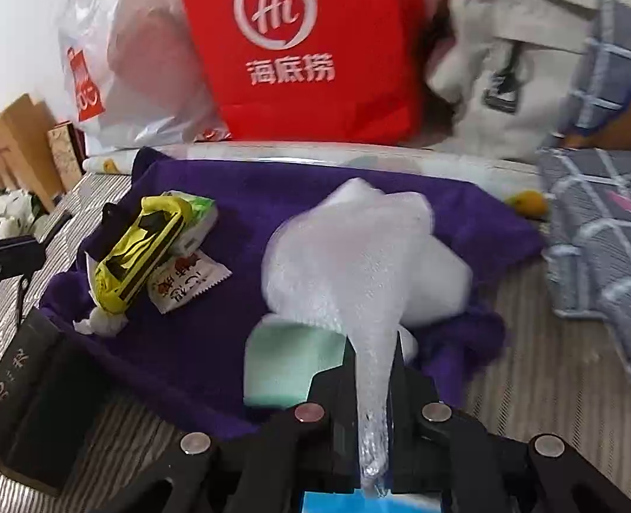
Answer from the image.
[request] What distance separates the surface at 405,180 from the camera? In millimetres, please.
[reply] about 266 millimetres
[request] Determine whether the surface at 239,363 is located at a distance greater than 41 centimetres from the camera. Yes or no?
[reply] no
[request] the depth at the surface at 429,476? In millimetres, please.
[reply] about 64 millimetres
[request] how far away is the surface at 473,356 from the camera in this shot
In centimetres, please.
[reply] about 16.7 centimetres
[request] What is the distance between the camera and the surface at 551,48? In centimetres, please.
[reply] about 20.3 centimetres
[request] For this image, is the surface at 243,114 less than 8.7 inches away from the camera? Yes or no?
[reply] no
